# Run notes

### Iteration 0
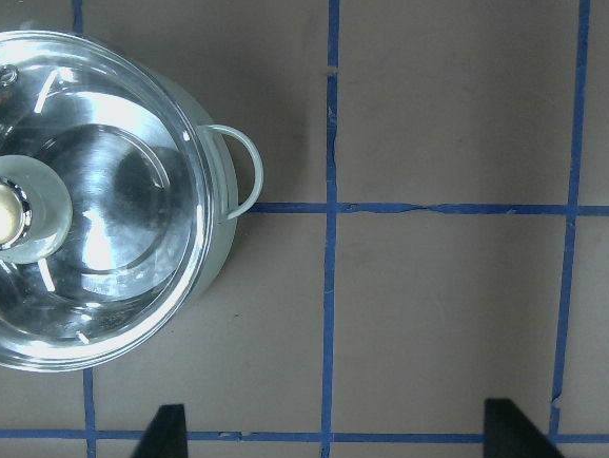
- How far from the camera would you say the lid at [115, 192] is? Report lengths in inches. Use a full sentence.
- The camera sees the lid at [115, 192] at a depth of 16.7 in.
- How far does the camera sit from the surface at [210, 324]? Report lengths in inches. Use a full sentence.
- In this image, the depth of the surface at [210, 324] is roughly 19.2 in.

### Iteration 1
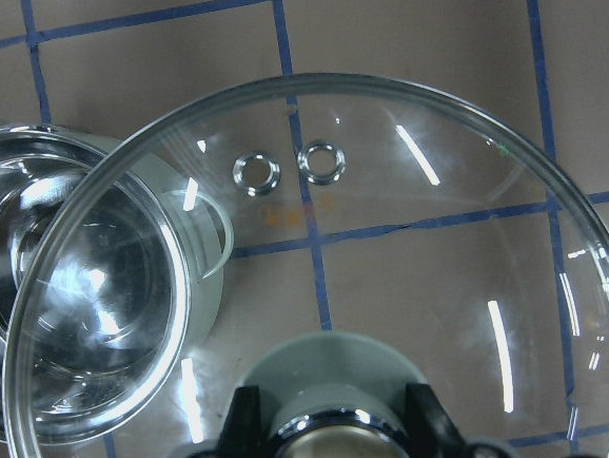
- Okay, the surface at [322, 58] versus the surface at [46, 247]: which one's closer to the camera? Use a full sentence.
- The surface at [322, 58] and the surface at [46, 247] differ in depth, and the closer of them is the surface at [46, 247].

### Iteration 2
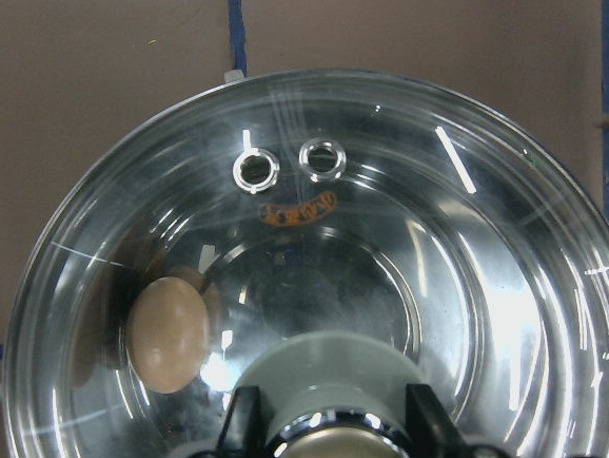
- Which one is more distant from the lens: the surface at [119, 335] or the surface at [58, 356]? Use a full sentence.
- Checking the surface at [119, 335] against the surface at [58, 356], the farther from the camera turns out to be the surface at [119, 335].
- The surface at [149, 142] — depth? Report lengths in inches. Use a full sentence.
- Measured from the camera, the surface at [149, 142] is 7.3 in away.
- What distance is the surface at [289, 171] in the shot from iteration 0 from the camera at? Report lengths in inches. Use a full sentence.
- The surface at [289, 171] in the shot from iteration 0 lies at roughly 18.6 in from the camera.

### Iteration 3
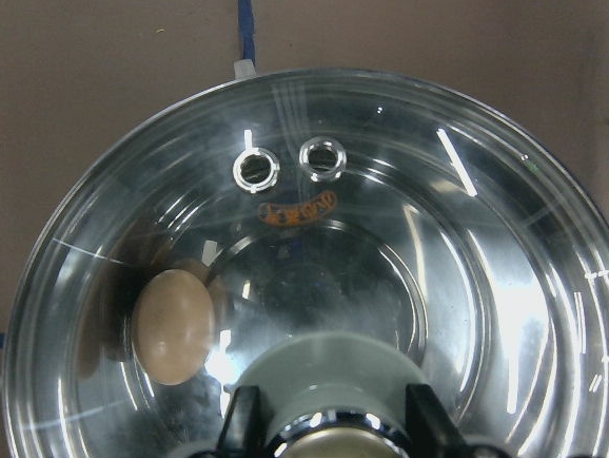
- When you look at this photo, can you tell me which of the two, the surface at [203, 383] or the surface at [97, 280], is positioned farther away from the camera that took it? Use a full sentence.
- Between the surface at [203, 383] and the surface at [97, 280], the more distant from the lens is the surface at [203, 383].
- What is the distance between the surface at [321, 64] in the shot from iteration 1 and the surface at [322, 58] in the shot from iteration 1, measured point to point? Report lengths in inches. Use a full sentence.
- The distance from the surface at [321, 64] in the shot from iteration 1 to the surface at [322, 58] in the shot from iteration 1 is 0.2 in.
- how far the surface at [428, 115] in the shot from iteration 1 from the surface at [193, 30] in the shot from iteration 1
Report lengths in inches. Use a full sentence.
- Taking depth into account, the surface at [428, 115] in the shot from iteration 1 and the surface at [193, 30] in the shot from iteration 1 are 13.8 in apart.
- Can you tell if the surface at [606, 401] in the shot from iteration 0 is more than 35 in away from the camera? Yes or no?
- no
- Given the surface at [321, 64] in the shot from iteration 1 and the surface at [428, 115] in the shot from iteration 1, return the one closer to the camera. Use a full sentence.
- In the comparison between the surface at [321, 64] in the shot from iteration 1 and the surface at [428, 115] in the shot from iteration 1, the closer to the camera is the surface at [428, 115] in the shot from iteration 1.
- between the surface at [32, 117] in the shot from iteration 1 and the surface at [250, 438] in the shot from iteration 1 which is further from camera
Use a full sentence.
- From the camera's viewpoint, the farther of the surface at [32, 117] in the shot from iteration 1 and the surface at [250, 438] in the shot from iteration 1 is the surface at [32, 117] in the shot from iteration 1.
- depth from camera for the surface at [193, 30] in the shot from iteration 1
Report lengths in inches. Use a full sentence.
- The depth of the surface at [193, 30] in the shot from iteration 1 is 18.3 in.
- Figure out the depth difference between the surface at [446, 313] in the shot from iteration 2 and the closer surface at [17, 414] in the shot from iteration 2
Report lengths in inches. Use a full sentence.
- Relative to the surface at [17, 414] in the shot from iteration 2, the surface at [446, 313] in the shot from iteration 2 is further back by 3.1 in.
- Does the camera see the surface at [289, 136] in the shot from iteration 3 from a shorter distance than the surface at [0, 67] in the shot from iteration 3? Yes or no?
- yes
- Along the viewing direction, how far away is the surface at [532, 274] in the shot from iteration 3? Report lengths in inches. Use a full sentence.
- The camera sees the surface at [532, 274] in the shot from iteration 3 at a depth of 8.2 in.
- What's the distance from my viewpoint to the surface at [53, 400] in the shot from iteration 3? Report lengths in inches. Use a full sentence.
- In camera coordinates, the surface at [53, 400] in the shot from iteration 3 has a depth of 7.5 in.
